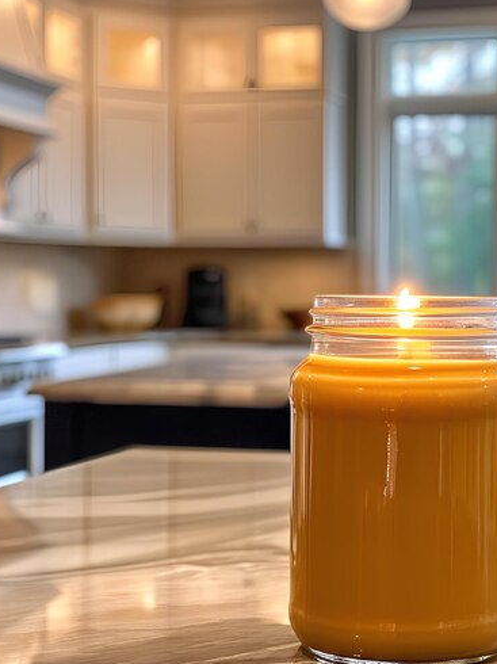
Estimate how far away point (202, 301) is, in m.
5.492
